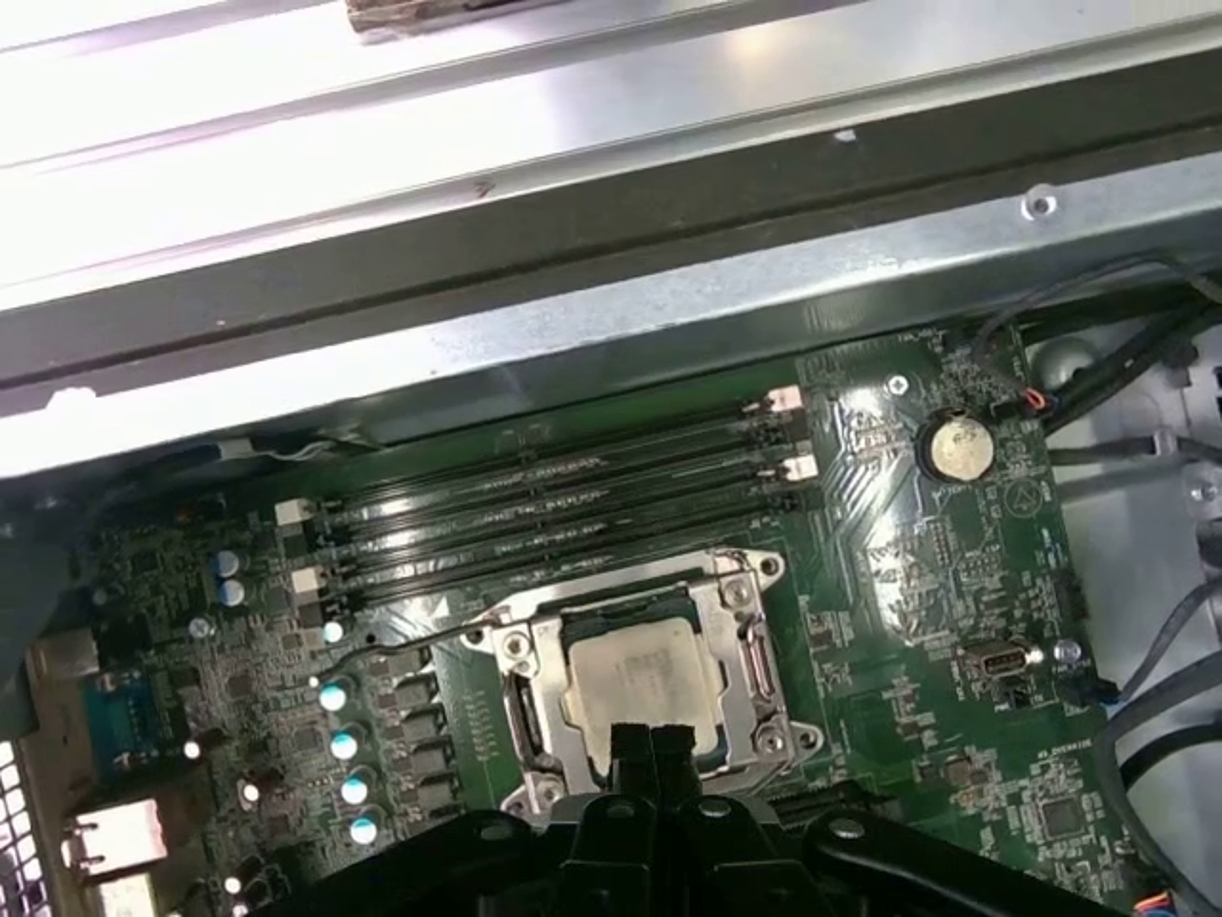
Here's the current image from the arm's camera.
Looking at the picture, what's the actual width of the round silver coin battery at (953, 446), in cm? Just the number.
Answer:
2.3
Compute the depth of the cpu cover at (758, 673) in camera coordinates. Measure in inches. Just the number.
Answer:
9.1
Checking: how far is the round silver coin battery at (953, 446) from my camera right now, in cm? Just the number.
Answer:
23.3
